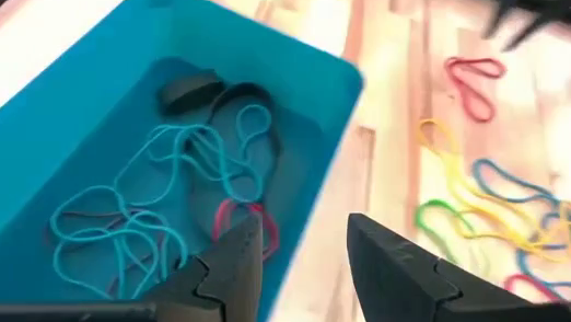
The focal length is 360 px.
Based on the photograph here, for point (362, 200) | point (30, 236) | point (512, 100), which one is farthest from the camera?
point (512, 100)

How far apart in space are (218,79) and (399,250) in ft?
0.807

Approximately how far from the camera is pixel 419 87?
1.209ft

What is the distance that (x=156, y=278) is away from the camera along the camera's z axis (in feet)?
0.726

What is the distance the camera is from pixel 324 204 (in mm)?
279

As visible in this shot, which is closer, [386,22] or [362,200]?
[362,200]

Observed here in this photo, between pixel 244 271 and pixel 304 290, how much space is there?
18.6 cm

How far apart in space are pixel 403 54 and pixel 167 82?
0.817 feet

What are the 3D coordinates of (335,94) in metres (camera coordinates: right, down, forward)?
(0.040, -0.053, 0.287)

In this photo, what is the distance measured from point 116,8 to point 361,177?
0.227 metres

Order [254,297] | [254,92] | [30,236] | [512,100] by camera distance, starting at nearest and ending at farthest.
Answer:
1. [254,297]
2. [30,236]
3. [254,92]
4. [512,100]

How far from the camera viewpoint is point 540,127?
0.375 m

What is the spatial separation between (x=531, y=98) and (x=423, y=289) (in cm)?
42.3

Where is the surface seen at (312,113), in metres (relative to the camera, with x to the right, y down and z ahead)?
(0.023, -0.041, 0.311)

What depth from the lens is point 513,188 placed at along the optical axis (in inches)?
12.81

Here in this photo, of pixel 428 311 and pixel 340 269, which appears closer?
pixel 428 311

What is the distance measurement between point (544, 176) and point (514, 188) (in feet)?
0.136

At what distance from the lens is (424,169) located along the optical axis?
0.317m

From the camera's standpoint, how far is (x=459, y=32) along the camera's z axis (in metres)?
0.431

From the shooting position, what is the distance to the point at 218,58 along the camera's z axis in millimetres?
306

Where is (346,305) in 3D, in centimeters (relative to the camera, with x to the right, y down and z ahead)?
(4.2, 9.9, 24.3)

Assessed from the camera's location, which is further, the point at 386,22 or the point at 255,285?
the point at 386,22

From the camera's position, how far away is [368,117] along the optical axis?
0.334 m
